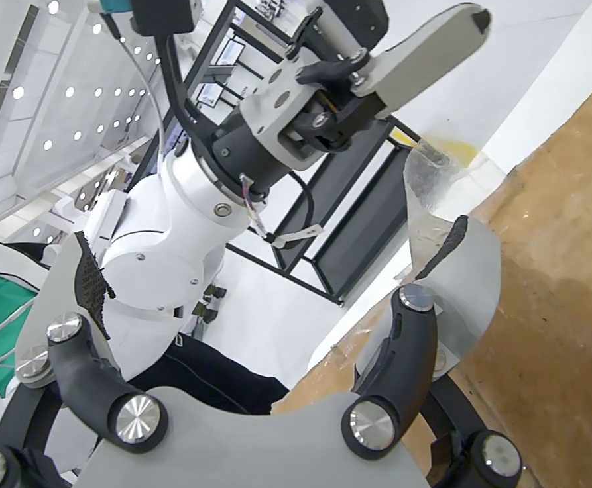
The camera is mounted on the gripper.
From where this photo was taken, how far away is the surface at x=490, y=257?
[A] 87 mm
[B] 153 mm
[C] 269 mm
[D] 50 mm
A
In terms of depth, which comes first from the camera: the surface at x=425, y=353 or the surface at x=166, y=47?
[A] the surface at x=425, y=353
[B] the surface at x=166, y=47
A
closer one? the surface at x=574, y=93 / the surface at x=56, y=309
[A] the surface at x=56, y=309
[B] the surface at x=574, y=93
A
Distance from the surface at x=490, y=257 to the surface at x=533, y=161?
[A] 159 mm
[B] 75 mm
B
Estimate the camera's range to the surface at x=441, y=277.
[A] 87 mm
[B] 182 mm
A
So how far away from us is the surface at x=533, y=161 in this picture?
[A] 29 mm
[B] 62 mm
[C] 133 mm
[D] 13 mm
C
